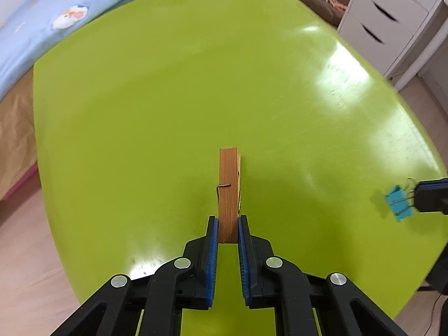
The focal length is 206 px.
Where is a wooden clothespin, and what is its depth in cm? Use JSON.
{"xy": [229, 187], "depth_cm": 12.5}
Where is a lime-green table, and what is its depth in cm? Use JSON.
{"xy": [158, 97], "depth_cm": 17.6}
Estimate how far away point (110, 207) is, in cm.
14.5
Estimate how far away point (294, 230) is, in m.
0.143
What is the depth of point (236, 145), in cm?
16.2
